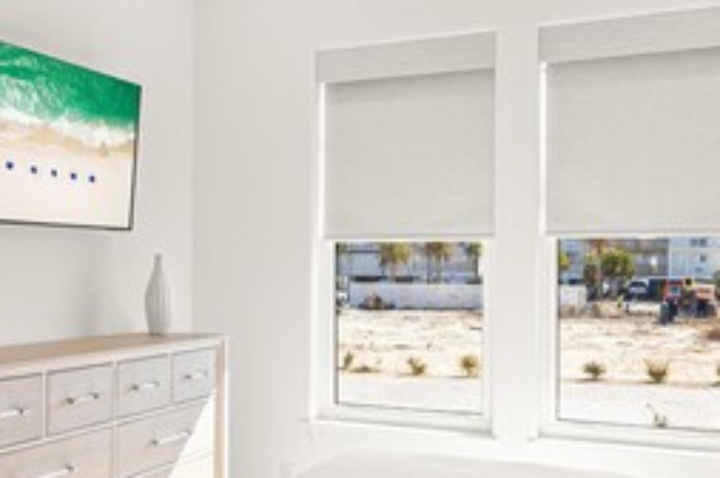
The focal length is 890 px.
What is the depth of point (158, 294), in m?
3.666
